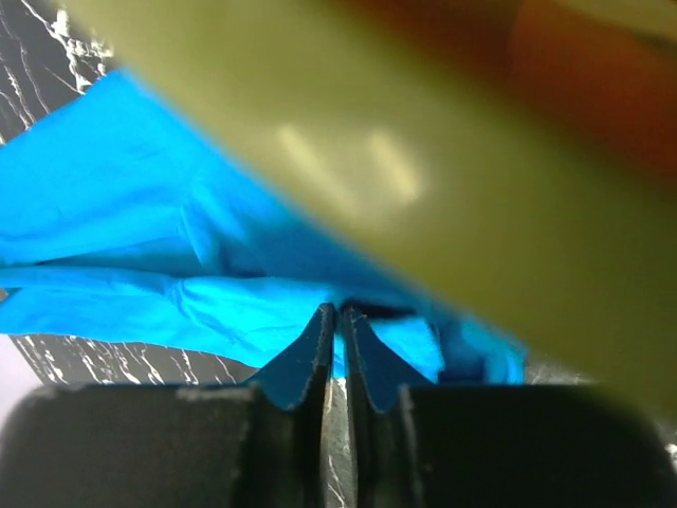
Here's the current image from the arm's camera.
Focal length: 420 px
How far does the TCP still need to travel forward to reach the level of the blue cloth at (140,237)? Approx. 160 millimetres
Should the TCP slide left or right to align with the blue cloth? Left
